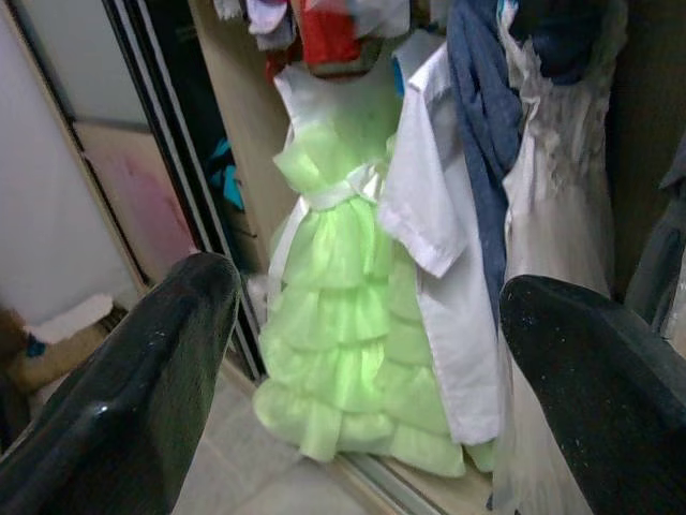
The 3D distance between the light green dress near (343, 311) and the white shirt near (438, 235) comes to 263 mm.
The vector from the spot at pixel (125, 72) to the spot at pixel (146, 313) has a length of 917 mm.
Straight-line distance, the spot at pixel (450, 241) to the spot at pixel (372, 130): 283 mm.
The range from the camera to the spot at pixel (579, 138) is 498 mm.
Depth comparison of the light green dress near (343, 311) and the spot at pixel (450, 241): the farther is the light green dress near (343, 311).
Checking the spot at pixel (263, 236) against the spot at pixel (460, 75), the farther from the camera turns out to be the spot at pixel (263, 236).
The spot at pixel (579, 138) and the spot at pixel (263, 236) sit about 685 mm from each other.
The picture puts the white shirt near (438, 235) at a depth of 468 mm.
